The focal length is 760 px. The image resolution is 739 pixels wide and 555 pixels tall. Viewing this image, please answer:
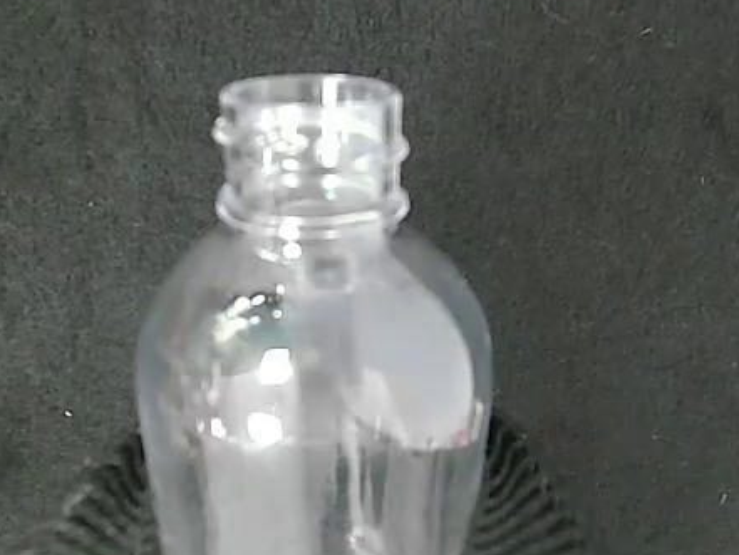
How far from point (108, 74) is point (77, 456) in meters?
0.093

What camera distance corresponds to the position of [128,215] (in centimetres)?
18.0

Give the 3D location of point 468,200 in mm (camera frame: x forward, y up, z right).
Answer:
(191, 19, 25)

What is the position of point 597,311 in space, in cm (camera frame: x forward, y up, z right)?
(20.1, -0.9, 6.0)

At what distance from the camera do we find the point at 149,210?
0.181 meters

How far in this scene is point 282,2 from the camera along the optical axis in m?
0.176

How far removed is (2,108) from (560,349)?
0.484 ft

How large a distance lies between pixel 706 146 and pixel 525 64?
52 millimetres

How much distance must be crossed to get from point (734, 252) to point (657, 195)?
27 mm

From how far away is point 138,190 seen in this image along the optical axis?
0.180 m

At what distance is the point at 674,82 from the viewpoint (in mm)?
193

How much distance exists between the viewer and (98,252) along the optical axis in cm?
18.1

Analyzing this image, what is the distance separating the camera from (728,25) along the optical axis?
0.629ft

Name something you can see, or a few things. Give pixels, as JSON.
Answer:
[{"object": "upright open-necked clear bottle", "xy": [320, 374]}]

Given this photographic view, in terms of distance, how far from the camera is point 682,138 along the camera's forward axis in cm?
19.6
